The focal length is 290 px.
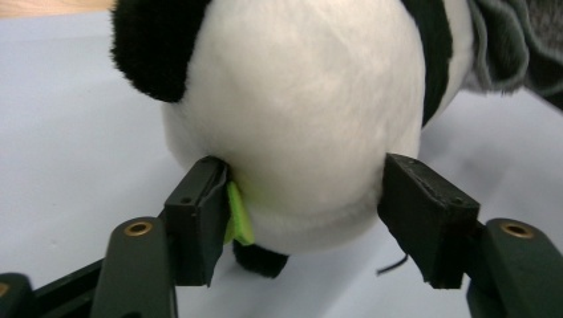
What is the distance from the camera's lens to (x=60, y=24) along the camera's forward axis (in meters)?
0.229

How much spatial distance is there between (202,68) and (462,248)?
0.090 meters

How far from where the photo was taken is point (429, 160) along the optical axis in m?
0.257

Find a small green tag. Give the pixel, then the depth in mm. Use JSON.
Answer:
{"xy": [238, 215], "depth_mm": 91}

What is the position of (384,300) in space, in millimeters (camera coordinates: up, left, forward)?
(-82, -60, 165)

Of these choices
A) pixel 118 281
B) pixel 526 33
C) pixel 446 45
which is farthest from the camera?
pixel 526 33

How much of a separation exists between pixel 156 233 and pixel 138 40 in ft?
0.202

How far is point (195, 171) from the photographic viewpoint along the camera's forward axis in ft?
0.286

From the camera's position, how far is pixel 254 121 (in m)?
0.098

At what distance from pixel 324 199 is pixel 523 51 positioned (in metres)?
0.161

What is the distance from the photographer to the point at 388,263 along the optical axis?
0.181 m

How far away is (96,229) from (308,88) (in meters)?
0.129

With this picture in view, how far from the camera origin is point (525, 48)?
16.2 centimetres

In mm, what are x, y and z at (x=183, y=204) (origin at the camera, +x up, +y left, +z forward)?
(-11, 23, 69)

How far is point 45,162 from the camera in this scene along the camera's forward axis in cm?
15.9

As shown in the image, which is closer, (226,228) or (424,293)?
(226,228)

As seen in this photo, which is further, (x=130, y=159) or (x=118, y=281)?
(x=130, y=159)

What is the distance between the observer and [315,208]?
3.67 inches
